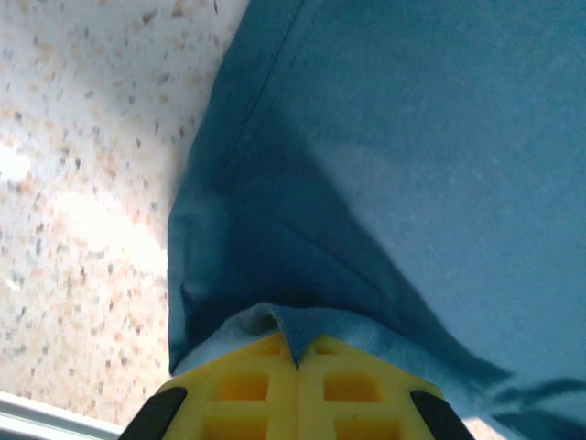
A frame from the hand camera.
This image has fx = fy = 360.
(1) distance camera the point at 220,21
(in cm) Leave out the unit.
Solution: 11.4
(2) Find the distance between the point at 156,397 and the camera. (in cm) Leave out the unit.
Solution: 6.2
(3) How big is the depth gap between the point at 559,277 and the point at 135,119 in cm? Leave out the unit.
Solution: 11.0
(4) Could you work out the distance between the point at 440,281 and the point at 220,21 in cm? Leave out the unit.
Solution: 16.5
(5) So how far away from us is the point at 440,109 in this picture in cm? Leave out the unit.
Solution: 15.1
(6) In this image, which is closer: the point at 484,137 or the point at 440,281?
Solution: point at 484,137
